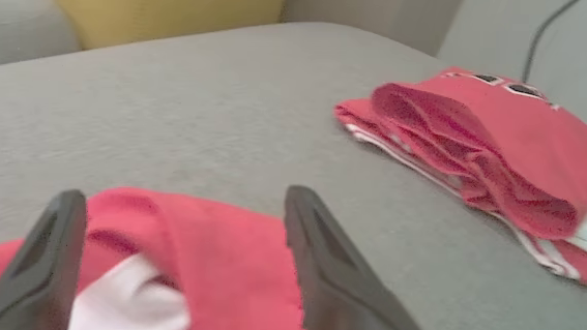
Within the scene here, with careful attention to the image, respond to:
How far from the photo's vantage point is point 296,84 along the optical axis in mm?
431

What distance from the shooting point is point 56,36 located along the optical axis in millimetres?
552

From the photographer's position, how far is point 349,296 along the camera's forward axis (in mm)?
81

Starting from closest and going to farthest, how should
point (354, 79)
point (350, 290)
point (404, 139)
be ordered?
1. point (350, 290)
2. point (404, 139)
3. point (354, 79)

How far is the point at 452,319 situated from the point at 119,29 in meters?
0.503

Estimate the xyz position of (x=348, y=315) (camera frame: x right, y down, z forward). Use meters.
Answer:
(0.008, 0.023, 0.080)

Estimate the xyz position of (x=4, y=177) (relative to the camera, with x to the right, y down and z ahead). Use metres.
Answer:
(-0.144, 0.006, 0.231)

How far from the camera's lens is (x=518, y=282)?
306 millimetres

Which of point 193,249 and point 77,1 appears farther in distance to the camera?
point 77,1

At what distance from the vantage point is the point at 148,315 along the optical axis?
0.443 ft

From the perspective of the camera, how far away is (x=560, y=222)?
0.322m

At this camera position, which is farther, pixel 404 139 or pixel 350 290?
pixel 404 139

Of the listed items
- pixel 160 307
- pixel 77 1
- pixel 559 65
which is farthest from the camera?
pixel 559 65

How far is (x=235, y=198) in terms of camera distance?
274mm

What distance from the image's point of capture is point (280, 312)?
6.30 inches

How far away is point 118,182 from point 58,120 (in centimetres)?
7.2

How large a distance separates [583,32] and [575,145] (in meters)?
0.533

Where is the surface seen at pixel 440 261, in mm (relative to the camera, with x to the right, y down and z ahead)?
(77, 52, 295)

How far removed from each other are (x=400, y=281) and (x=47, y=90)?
0.818ft

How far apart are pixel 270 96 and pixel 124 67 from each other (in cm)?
11.7

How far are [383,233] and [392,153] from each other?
82 millimetres

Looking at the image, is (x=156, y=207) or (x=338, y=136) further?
(x=338, y=136)

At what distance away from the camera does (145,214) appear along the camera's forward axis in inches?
5.83
